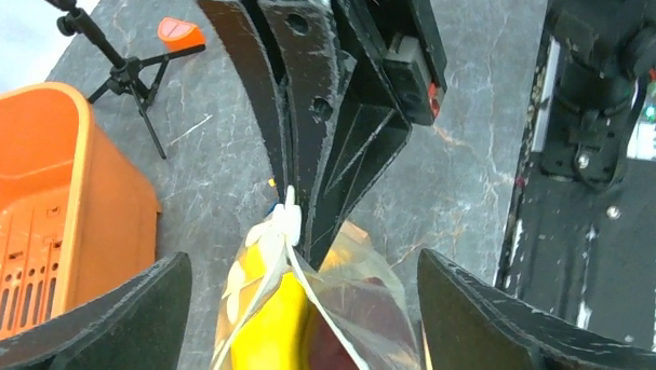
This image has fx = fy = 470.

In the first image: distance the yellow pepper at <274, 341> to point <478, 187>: 26.7 centimeters
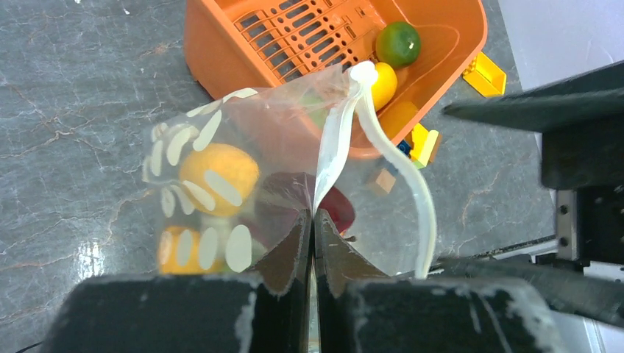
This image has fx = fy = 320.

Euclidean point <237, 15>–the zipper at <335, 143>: 37.9 centimeters
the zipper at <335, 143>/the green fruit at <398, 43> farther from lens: the green fruit
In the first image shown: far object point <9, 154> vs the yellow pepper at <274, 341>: point <9, 154>
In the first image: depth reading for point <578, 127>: 45.8 centimeters
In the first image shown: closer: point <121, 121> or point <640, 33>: point <640, 33>
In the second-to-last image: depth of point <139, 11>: 74.5 centimeters
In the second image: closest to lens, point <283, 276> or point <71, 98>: point <283, 276>
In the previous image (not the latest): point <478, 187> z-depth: 46.5 centimeters
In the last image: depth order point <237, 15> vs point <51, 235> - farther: point <237, 15>
